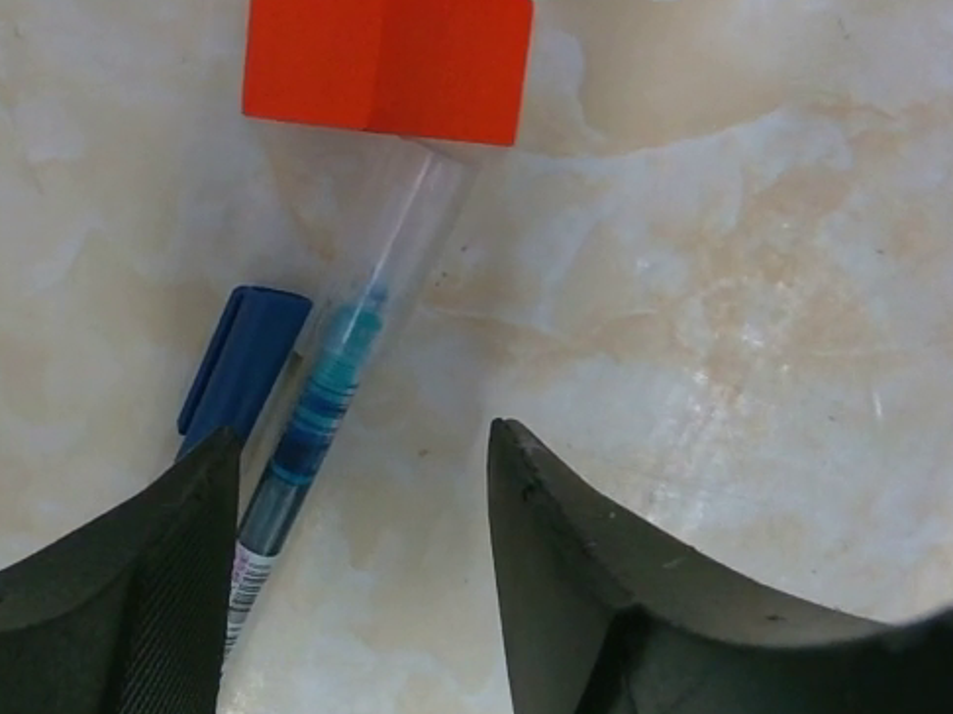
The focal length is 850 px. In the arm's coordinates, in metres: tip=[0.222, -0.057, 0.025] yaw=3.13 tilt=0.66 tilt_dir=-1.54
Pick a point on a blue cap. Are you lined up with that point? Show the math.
Blue cap: pixel (244, 361)
Going straight down, the gripper lands at: (371, 416)
Error right in the image ≈ -0.022 m
Error up in the image ≈ 0.013 m
Image right, in the arm's axes = (cos(yaw), sin(yaw)) = (cos(3.13), sin(3.13)) = (-1.000, 0.012)
Image up, in the arm's axes = (-sin(yaw), cos(yaw)) = (-0.012, -1.000)
Move = error right × image right + error up × image up = -0.022 × (-1.000, 0.012) + 0.013 × (-0.012, -1.000) = (0.022, -0.013) m
Goal = tip + move = (0.222, -0.057) + (0.022, -0.013) = (0.244, -0.070) m
Length of the move = √(0.022² + (-0.013)²) = 0.026 m
Lined up (within 0.02 m)? 0.026 ≥ 0.02, so no
